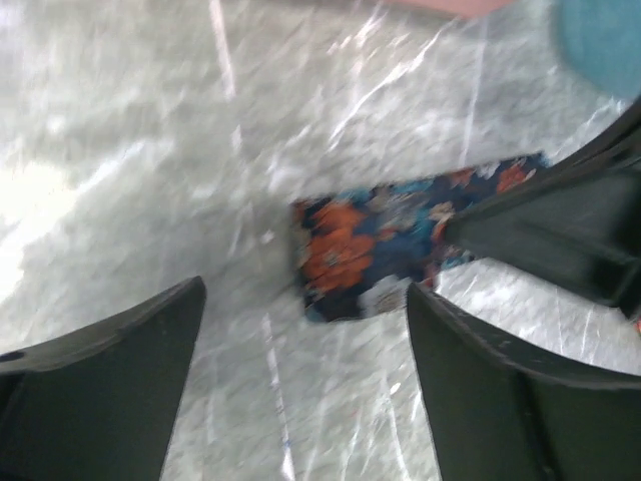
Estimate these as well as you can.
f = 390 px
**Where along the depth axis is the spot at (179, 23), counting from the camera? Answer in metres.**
0.193 m

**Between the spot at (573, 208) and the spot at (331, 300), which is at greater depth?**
The spot at (331, 300)

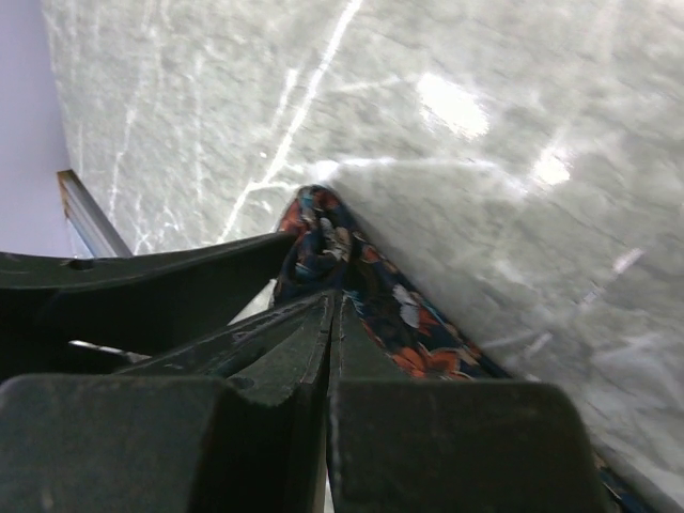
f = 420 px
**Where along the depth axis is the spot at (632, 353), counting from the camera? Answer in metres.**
0.124 m

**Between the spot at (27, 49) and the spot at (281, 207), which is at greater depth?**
The spot at (27, 49)

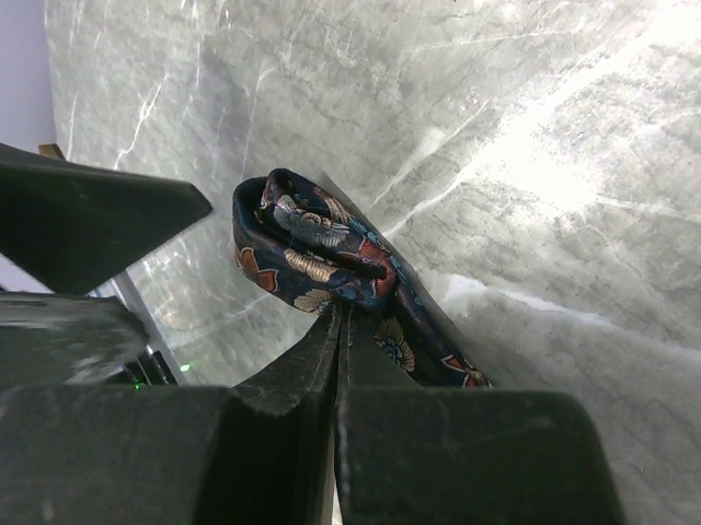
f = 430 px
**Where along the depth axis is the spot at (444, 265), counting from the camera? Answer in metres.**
0.129 m

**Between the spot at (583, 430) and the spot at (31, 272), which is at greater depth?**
The spot at (31, 272)

